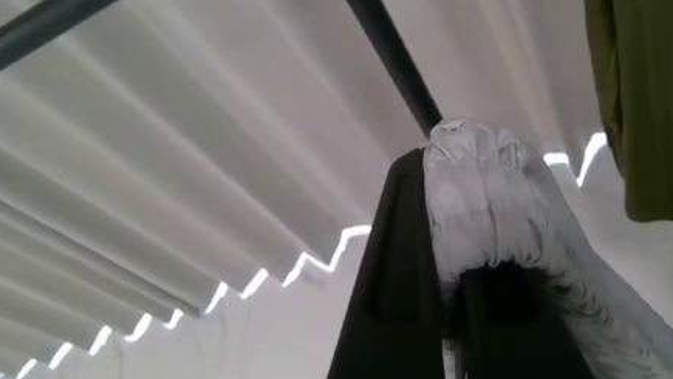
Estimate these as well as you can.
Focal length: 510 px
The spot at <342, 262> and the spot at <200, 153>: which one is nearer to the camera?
the spot at <200, 153>
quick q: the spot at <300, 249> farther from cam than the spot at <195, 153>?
yes
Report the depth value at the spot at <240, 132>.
1.27 metres
